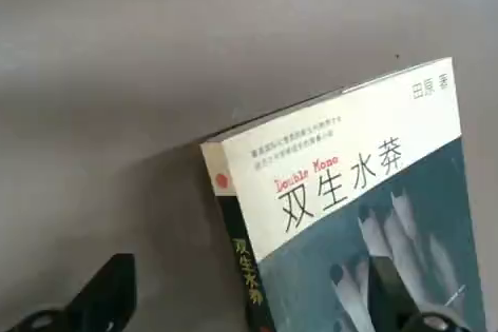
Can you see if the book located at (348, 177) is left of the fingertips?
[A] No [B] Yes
[A] No
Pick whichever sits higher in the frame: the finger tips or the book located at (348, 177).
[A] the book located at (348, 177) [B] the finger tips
[A] the book located at (348, 177)
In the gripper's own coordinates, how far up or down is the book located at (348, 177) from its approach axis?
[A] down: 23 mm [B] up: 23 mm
[B] up: 23 mm
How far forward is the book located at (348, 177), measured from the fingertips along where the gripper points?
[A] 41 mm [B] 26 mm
[A] 41 mm
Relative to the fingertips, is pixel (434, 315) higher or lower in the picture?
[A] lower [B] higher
[A] lower
